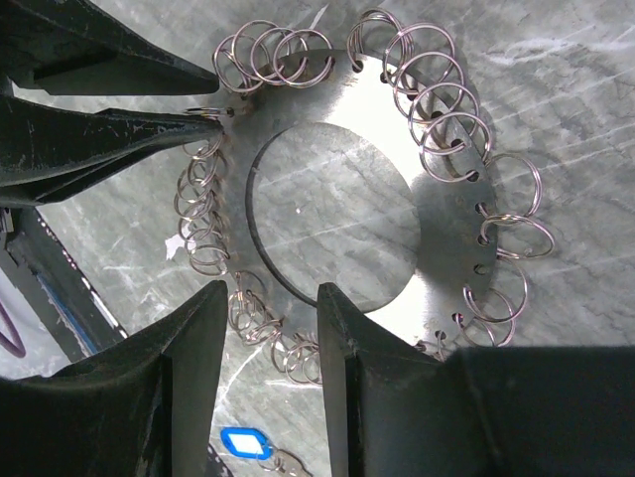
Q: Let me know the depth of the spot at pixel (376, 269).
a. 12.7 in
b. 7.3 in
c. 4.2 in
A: b.
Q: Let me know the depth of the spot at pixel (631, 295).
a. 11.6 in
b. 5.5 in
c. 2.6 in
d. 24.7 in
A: b.
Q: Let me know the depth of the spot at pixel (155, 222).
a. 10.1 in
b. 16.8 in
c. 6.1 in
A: a.
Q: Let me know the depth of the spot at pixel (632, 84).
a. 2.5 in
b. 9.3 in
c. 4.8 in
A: c.
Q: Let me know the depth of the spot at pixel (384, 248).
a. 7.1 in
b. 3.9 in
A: a.
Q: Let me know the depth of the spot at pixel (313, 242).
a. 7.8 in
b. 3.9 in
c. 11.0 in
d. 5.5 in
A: a.
